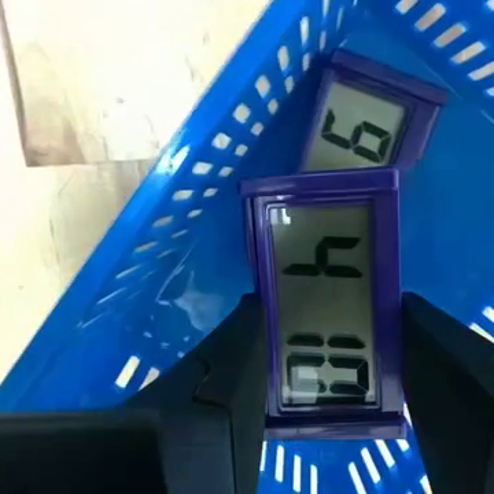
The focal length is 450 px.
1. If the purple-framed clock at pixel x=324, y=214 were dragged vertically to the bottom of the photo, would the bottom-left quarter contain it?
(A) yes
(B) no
B
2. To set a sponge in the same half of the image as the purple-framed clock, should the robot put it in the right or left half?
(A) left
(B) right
B
